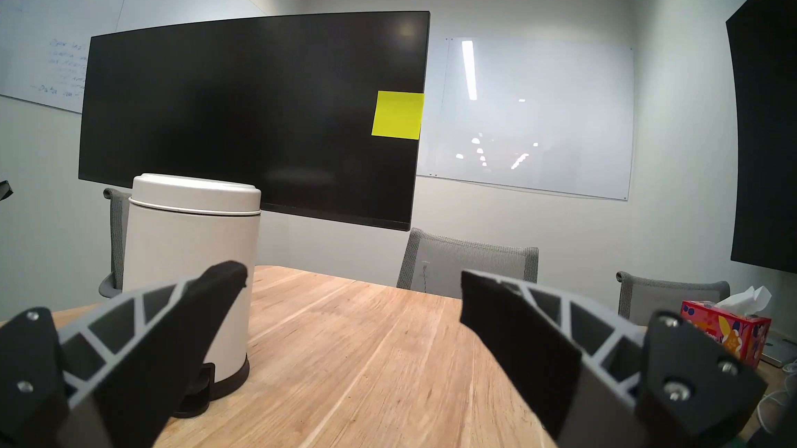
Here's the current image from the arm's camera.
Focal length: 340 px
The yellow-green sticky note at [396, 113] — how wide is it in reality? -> 76 millimetres
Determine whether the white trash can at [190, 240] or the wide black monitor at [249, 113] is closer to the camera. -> The white trash can
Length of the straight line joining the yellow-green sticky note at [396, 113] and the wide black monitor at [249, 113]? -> 273 millimetres
